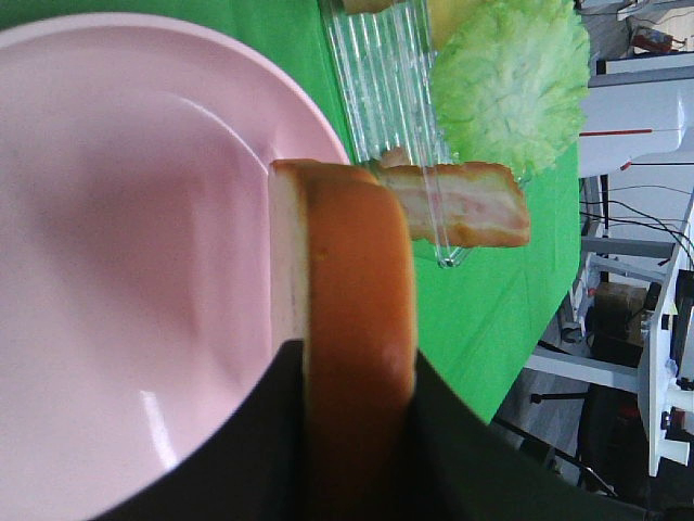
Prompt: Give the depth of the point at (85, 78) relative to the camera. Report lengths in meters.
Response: 0.158 m from the camera.

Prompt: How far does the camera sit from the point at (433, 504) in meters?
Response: Around 0.070 m.

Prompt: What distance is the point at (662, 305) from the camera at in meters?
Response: About 1.522 m.

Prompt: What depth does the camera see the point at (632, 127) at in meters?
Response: I'd say 1.614 m.

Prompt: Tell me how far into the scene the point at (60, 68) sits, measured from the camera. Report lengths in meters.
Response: About 0.150 m from the camera.

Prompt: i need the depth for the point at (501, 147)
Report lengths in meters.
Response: The camera is 0.356 m from the point at (501, 147).

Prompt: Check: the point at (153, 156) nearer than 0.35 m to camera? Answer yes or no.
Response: yes

